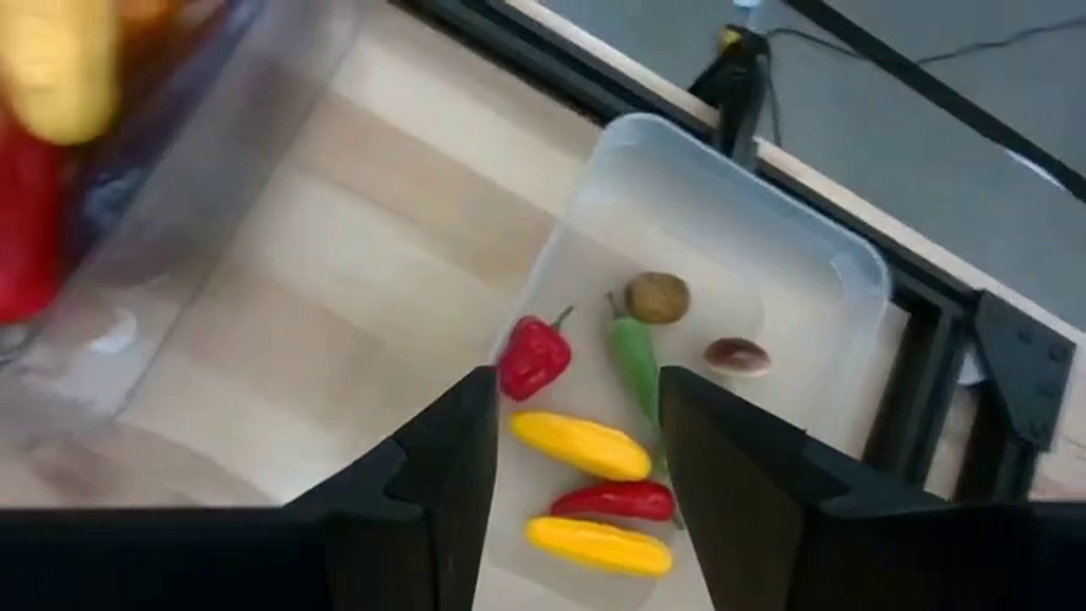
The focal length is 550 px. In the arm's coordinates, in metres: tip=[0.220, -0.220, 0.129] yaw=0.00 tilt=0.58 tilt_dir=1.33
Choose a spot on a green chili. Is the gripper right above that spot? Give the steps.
Green chili: at (633, 360)
Spot straight below the gripper: (517, 402)
Offset right in the picture ≈ 0.051 m
Offset up in the picture ≈ 0.018 m
Picture right, in the arm's axes = (cos(yaw), sin(yaw)) = (cos(0.00), sin(0.00)) = (1.000, 0.000)
Picture up, in the arm's axes = (-sin(yaw), cos(yaw)) = (0.000, 1.000)
Move = offset right · picture right + offset up · picture up = 0.051 · (1.000, 0.000) + 0.018 · (0.000, 1.000) = (0.051, 0.018) m
New position = tip + move = (0.220, -0.220) + (0.051, 0.018) = (0.271, -0.202) m
Distance to move = √(0.051² + 0.018²) = 0.054 m
Lined up (within 0.02 m)? 0.054 ≥ 0.02, so no
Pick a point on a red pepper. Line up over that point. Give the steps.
Red pepper: at (533, 353)
Spot straight below the gripper: (517, 402)
Offset right in the picture ≈ 0.005 m
Offset up in the picture ≈ 0.020 m
Picture right, in the arm's axes = (cos(yaw), sin(yaw)) = (cos(0.00), sin(0.00)) = (1.000, 0.000)
Picture up, in the arm's axes = (-sin(yaw), cos(yaw)) = (0.000, 1.000)
Move = offset right · picture right + offset up · picture up = 0.005 · (1.000, 0.000) + 0.020 · (0.000, 1.000) = (0.005, 0.020) m
New position = tip + move = (0.220, -0.220) + (0.005, 0.020) = (0.225, -0.200) m
Distance to move = √(0.005² + 0.020²) = 0.021 m
Lined up to begin with (within 0.02 m)? 0.021 ≥ 0.02, so no
